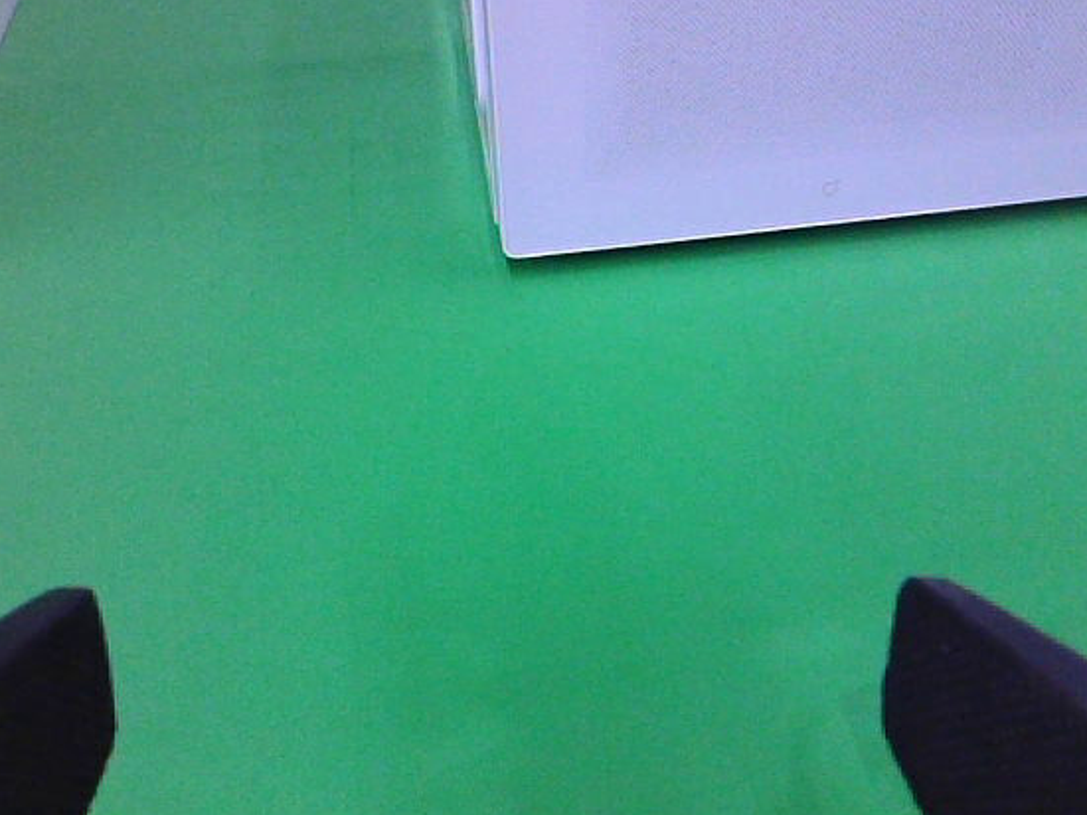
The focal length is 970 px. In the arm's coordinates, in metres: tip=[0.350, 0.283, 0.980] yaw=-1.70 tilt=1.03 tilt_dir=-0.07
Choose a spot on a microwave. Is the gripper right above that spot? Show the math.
Microwave: at (803, 88)
Spot straight below the gripper: below the picture
Error right in the picture ≈ 0.139 m
Error up in the picture ≈ 0.379 m
Picture right, in the arm's axes = (cos(yaw), sin(yaw)) = (cos(-1.70), sin(-1.70)) = (-0.129, -0.992)
Picture up, in the arm's axes = (-sin(yaw), cos(yaw)) = (0.992, -0.129)
Move = error right * picture right + error up * picture up = 0.139 * (-0.129, -0.992) + 0.379 * (0.992, -0.129) = (0.358, -0.187) m
Target = tip + move = (0.350, 0.283) + (0.358, -0.187) = (0.708, 0.096) m
Length of the move = sqrt(0.358^2 + (-0.187)^2) = 0.404 m
Lined up (within 0.02 m)? 0.404 >= 0.02, so no
